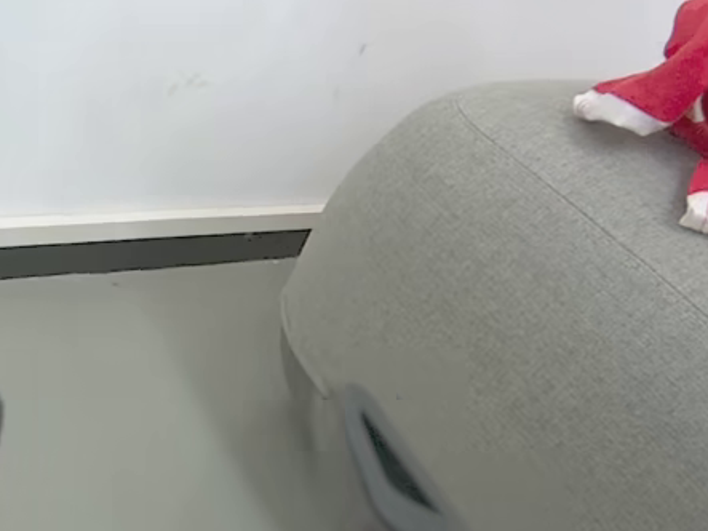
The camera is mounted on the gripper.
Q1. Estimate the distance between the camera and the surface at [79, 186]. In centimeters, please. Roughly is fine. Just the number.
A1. 70

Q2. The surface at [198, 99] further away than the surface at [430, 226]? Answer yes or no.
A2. yes

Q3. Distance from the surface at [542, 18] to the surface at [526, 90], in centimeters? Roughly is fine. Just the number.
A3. 38

